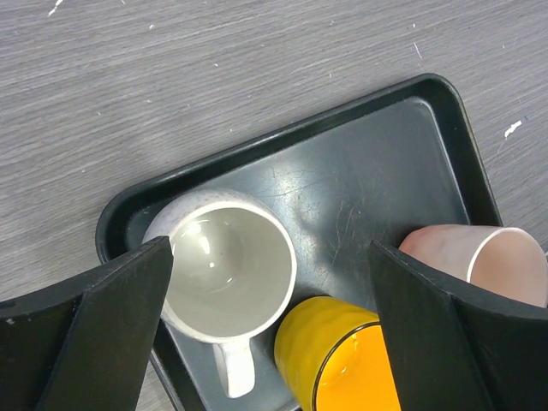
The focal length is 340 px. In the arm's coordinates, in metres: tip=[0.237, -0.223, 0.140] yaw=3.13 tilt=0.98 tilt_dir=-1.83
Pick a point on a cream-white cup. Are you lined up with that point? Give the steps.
Cream-white cup: at (235, 261)
Spot straight below the gripper: (220, 236)
Offset right in the picture: about 0.012 m
Offset up in the picture: about -0.020 m
Picture right, in the arm's axes = (cos(yaw), sin(yaw)) = (cos(3.13), sin(3.13)) = (-1.000, 0.012)
Picture up, in the arm's axes = (-sin(yaw), cos(yaw)) = (-0.012, -1.000)
Move = offset right * picture right + offset up * picture up = 0.012 * (-1.000, 0.012) + (-0.020) * (-0.012, -1.000) = (-0.012, 0.020) m
Goal = tip + move = (0.237, -0.223) + (-0.012, 0.020) = (0.225, -0.203) m
Distance to move = sqrt((-0.012)^2 + 0.020^2) = 0.023 m
Lined up (within 0.02 m)? 0.023 >= 0.02, so no
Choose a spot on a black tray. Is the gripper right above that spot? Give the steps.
Black tray: at (379, 167)
Spot straight below the gripper: (220, 236)
Offset right in the picture: about 0.151 m
Offset up in the picture: about 0.064 m
Picture right, in the arm's axes = (cos(yaw), sin(yaw)) = (cos(3.13), sin(3.13)) = (-1.000, 0.012)
Picture up, in the arm's axes = (-sin(yaw), cos(yaw)) = (-0.012, -1.000)
Move = offset right * picture right + offset up * picture up = 0.151 * (-1.000, 0.012) + 0.064 * (-0.012, -1.000) = (-0.152, -0.062) m
Goal = tip + move = (0.237, -0.223) + (-0.152, -0.062) = (0.085, -0.285) m
Distance to move = sqrt((-0.152)^2 + (-0.062)^2) = 0.164 m
Lined up (within 0.02 m)? 0.164 >= 0.02, so no
